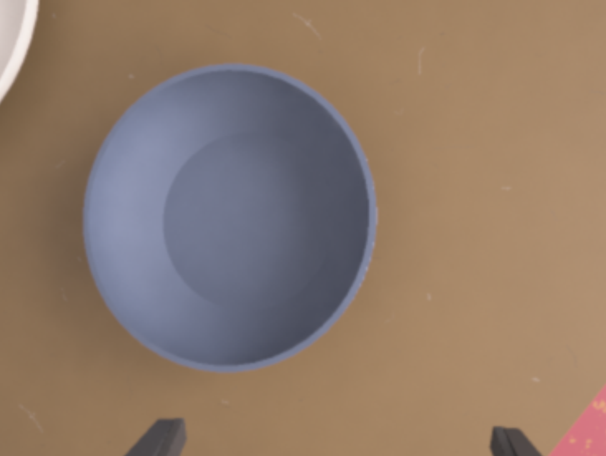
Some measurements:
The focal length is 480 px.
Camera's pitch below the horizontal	76°
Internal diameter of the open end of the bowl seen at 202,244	9.7 cm
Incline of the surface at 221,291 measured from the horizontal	0°
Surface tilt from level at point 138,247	41°
